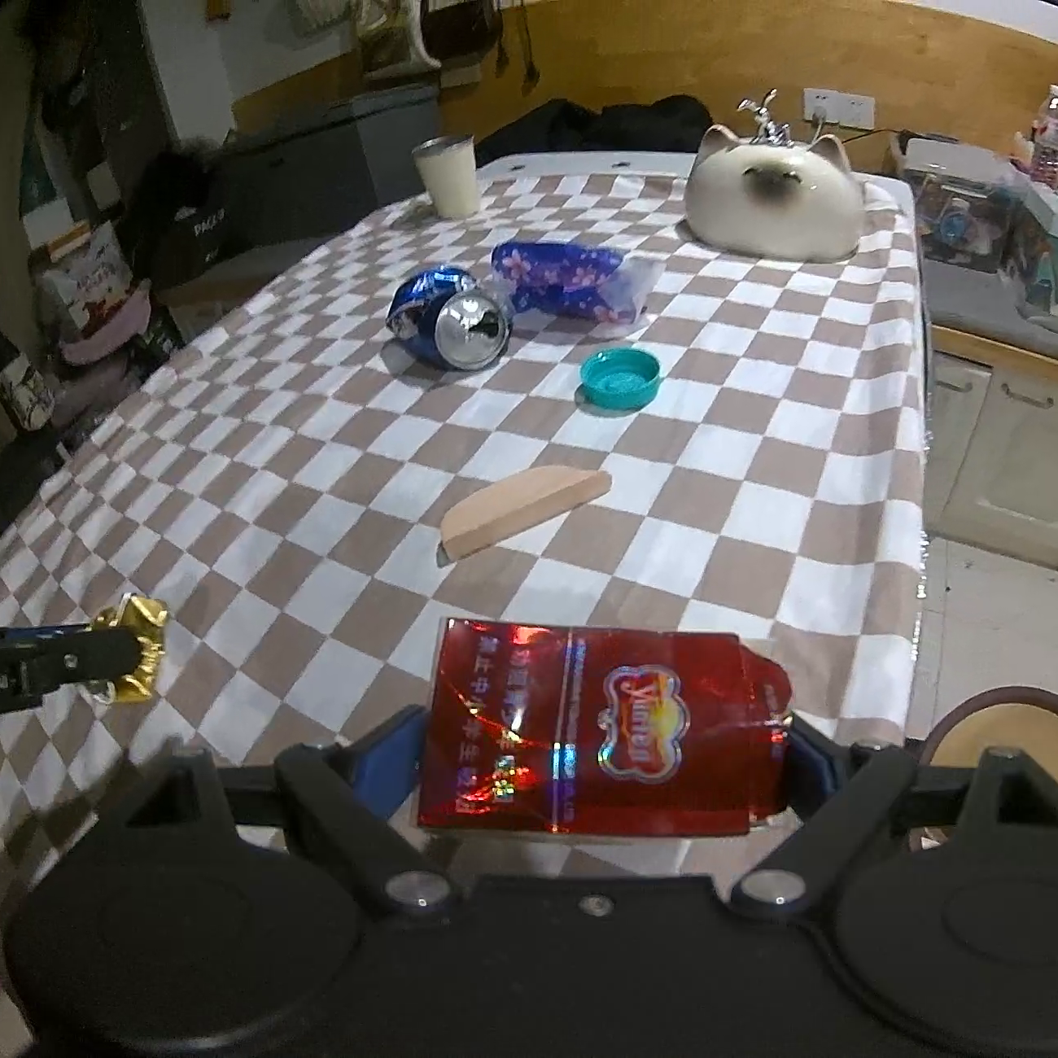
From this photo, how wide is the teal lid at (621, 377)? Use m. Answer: ~0.052 m.
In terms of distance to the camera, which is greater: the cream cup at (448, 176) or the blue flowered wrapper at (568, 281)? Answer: The cream cup.
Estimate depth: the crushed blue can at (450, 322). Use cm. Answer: ~37.5 cm.
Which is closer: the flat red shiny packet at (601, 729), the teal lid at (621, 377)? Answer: The flat red shiny packet.
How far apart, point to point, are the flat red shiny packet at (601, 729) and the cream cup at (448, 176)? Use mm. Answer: ~723 mm.
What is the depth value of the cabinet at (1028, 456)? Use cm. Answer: ~92.2 cm.
